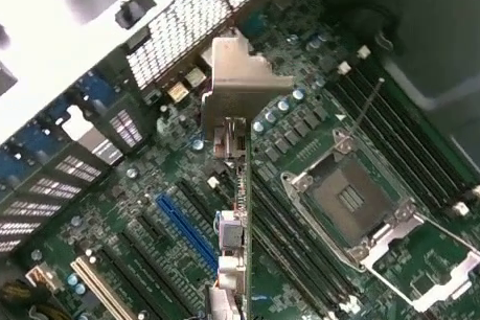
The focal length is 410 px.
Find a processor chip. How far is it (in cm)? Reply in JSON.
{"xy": [357, 205], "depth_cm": 33.2}
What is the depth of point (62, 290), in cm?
32.2
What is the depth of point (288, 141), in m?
0.330
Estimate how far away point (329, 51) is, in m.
0.334
